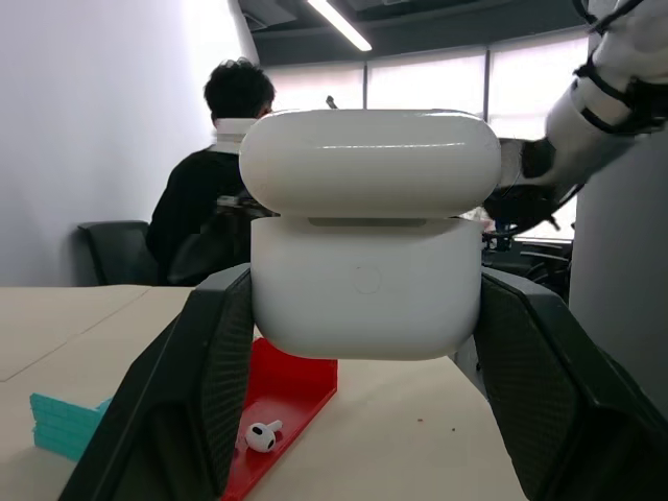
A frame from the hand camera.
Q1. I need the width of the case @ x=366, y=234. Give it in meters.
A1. 0.05m.

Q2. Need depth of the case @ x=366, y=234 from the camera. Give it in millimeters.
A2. 86mm.

